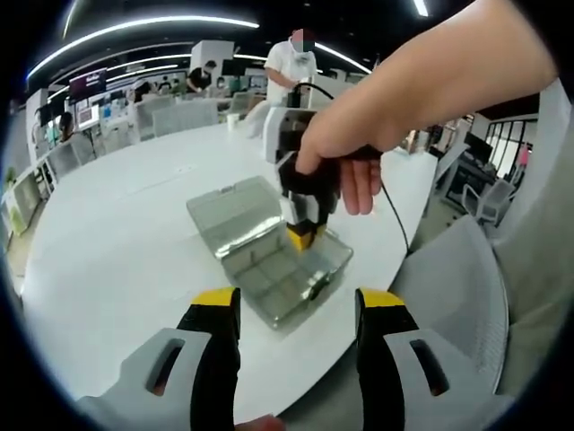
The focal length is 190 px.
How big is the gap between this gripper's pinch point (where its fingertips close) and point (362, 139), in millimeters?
122

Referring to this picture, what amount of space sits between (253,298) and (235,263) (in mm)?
57

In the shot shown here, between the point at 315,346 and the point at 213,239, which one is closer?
the point at 315,346

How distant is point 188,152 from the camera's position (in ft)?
2.135

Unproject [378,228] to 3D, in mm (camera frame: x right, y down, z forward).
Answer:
(193, 48, 407)

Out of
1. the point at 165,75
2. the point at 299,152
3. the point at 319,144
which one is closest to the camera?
the point at 319,144

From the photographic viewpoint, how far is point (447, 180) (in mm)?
2213

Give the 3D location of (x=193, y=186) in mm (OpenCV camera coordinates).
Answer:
(-272, -57, 455)

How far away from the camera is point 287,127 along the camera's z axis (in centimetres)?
18.0

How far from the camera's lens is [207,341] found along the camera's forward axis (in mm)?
55

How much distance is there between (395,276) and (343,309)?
142mm

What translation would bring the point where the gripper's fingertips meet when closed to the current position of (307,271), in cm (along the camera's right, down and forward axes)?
(2.2, 5.2, 16.7)

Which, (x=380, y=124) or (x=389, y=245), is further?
(x=389, y=245)

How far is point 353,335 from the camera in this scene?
20.8 cm

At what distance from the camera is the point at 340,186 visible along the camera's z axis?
21.6 cm

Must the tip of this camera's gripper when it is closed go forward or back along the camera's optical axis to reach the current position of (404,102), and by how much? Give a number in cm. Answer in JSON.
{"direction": "back", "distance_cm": 1.9}

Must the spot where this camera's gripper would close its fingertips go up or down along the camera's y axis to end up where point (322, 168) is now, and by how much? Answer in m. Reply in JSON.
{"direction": "up", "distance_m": 0.090}

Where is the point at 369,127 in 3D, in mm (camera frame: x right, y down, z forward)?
(58, -62, 131)

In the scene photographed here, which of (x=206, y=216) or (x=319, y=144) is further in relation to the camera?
(x=206, y=216)

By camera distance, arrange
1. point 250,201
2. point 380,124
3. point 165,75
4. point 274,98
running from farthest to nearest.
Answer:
point 165,75, point 274,98, point 250,201, point 380,124

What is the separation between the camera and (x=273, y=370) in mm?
161

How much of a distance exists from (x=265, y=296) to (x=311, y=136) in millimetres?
215

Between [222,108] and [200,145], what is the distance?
2291 millimetres

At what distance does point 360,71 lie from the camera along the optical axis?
3931 millimetres

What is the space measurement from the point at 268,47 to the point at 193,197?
5.372 m

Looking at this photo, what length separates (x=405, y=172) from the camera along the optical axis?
0.765 m

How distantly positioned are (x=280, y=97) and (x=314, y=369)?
1.705 meters
